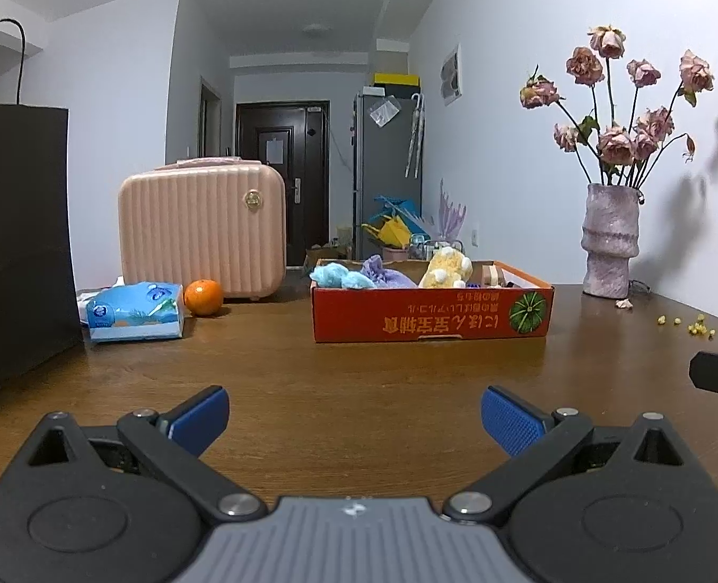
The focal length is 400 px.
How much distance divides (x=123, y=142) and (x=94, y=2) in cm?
140.2

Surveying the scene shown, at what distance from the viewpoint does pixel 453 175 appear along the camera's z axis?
242.2 centimetres

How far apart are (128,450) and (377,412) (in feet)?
0.91

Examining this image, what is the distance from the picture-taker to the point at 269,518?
55 millimetres

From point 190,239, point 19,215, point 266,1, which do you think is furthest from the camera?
point 266,1

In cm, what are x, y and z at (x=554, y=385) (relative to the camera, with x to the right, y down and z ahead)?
(20.9, 10.0, 37.9)

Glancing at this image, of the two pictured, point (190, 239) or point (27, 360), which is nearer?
point (27, 360)

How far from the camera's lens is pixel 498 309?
502mm

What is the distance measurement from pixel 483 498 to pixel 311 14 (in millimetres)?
4028

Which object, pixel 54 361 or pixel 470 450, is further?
pixel 54 361

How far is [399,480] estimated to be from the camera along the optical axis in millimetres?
249

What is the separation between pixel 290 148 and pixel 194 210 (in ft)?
14.53

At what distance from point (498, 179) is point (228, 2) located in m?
2.85

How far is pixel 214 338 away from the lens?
1.655ft

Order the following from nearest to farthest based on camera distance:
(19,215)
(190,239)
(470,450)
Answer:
(470,450) → (19,215) → (190,239)

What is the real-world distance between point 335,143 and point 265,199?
4428 millimetres

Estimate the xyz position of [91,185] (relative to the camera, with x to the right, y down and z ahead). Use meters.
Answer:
(-2.072, -0.821, 2.490)

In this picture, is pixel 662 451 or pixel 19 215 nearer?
pixel 662 451

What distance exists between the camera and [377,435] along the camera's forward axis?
0.30m

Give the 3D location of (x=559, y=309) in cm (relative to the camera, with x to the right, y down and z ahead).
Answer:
(36.3, 3.3, 65.6)

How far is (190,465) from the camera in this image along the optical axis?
70 mm

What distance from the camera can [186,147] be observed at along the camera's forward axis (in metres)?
3.01

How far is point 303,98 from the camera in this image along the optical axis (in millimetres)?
4517
